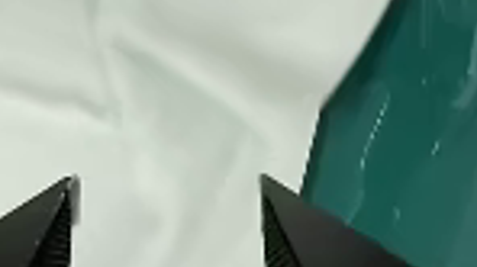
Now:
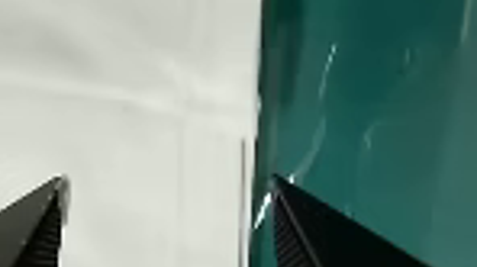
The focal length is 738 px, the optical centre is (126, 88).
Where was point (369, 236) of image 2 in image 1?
on the gripper
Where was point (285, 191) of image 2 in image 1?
on the gripper
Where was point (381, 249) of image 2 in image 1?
on the gripper
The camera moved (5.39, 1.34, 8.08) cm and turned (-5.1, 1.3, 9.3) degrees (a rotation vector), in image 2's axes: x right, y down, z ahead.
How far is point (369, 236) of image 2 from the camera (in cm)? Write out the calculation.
Match in image 1: it moves with the camera, so can't triangulate
Depth ≈ 13.3 cm
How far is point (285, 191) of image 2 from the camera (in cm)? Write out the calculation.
Match in image 1: it moves with the camera, so can't triangulate
Depth ≈ 15.9 cm
